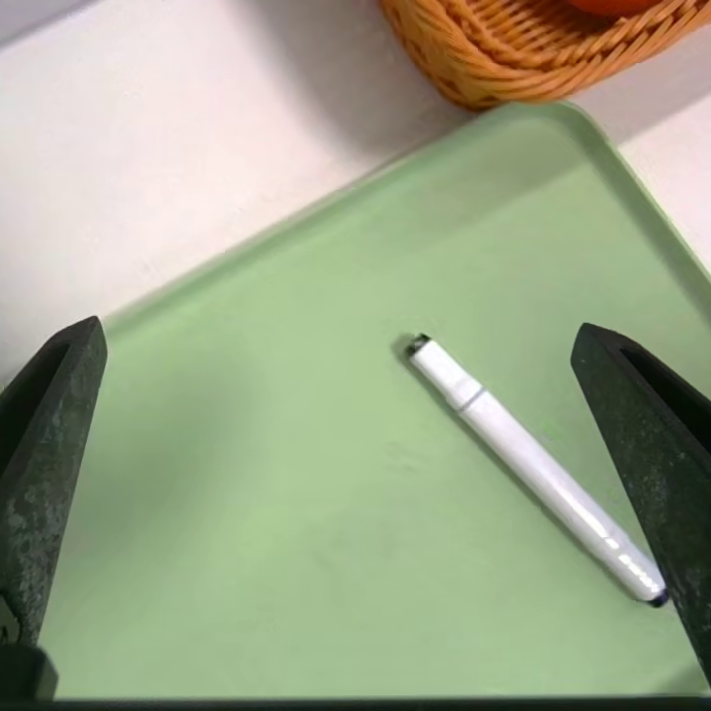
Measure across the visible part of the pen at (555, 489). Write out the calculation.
Physical size ≈ 15.4 cm
Opposite edges: (411, 339), (664, 602)
Size in pixels = √((664 - 411)² + (602 - 339)²) = 365 px
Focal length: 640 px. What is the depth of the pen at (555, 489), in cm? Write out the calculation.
Depth = focal length × physical size / size in pixels = 640 × 15.4 / 365 = 27.0 cm
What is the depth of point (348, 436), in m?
0.289
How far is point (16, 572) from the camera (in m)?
0.081
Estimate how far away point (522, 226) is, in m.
0.308
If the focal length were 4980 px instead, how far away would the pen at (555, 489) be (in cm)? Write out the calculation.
Depth = focal length × physical size / size in pixels = 4980 × 15.4 / 365 = 210.1 cm
